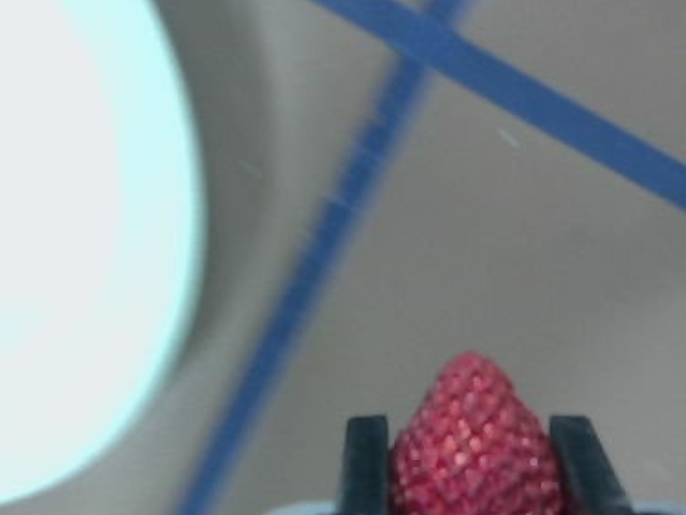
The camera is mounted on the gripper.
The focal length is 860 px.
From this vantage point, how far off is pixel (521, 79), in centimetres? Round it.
20 centimetres
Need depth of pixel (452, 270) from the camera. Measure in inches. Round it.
9 inches
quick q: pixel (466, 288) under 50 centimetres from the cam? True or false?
True
